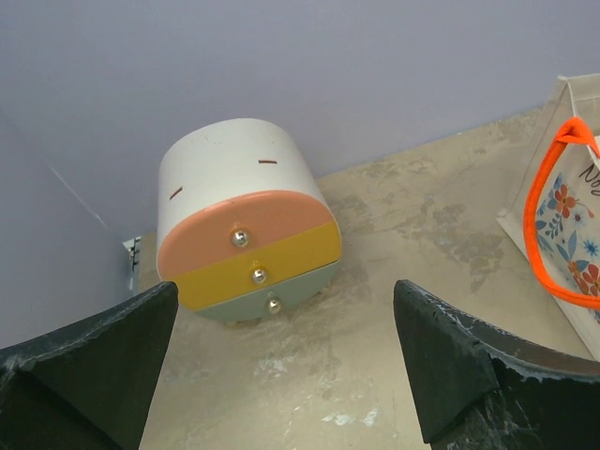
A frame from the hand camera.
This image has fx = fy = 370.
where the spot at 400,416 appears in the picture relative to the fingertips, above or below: Below.
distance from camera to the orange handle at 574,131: 37.5 centimetres.
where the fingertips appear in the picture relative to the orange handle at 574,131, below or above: Below.
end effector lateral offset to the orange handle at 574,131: 29.0 centimetres right.
